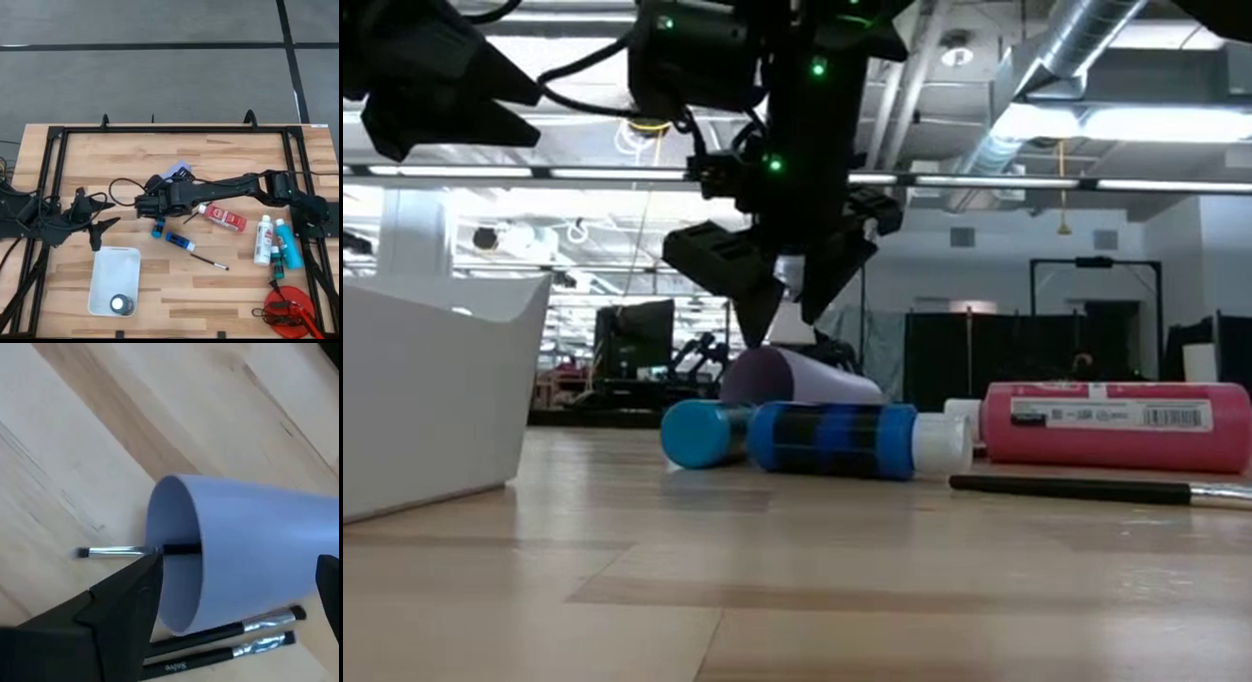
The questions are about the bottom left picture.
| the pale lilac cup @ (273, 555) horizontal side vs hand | Right |
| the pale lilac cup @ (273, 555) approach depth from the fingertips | 25 mm |
